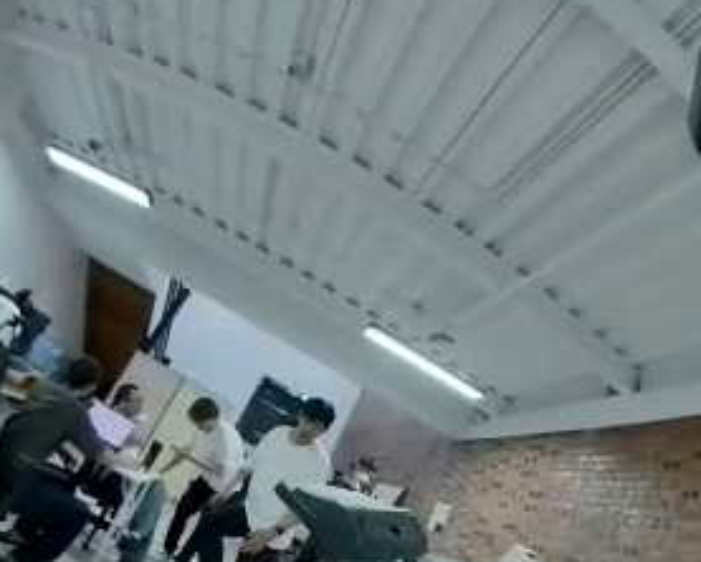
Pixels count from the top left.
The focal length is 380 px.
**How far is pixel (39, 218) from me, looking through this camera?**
About 392.1 centimetres.

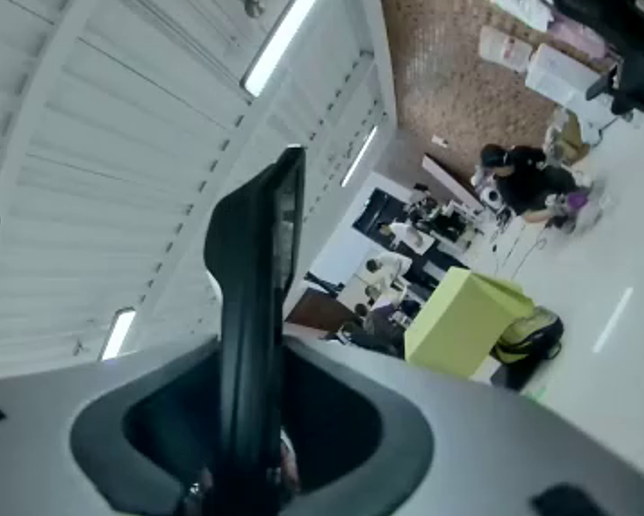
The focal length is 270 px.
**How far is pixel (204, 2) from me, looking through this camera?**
About 122.1 centimetres.

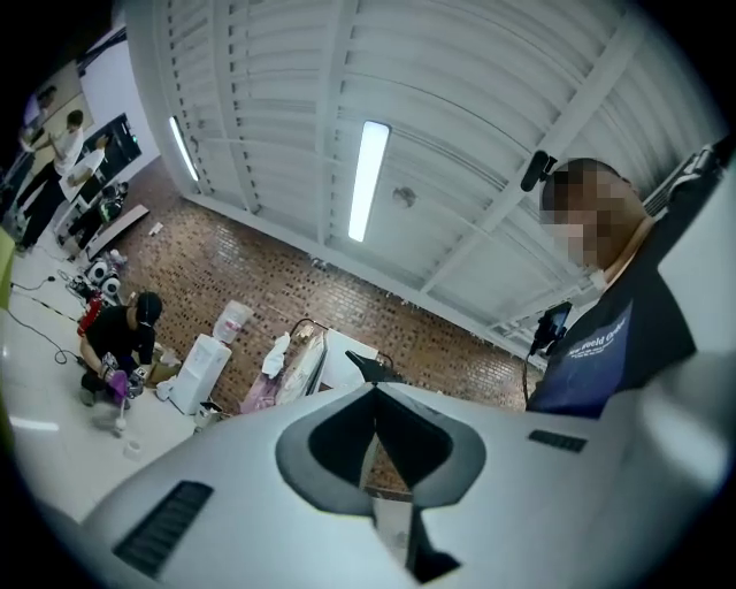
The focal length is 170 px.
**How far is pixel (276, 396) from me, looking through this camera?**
About 129.4 centimetres.

